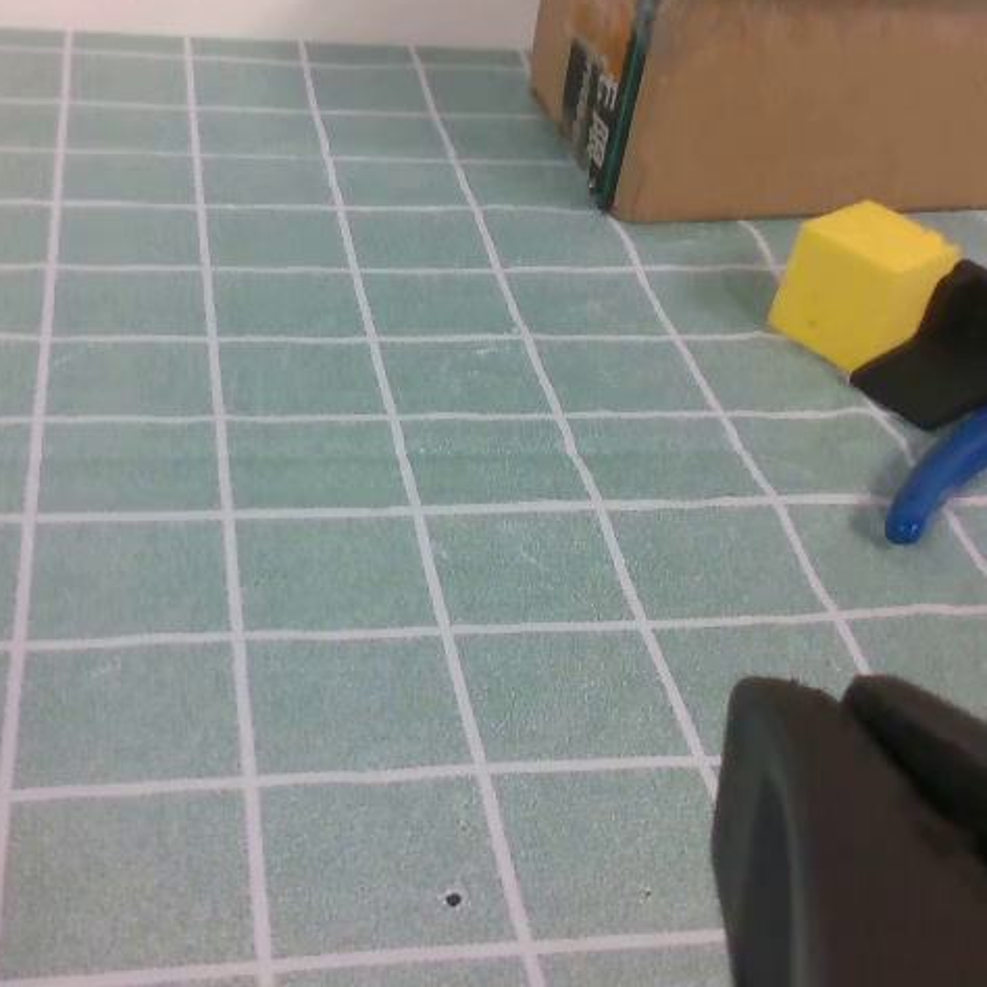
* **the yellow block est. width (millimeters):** 44
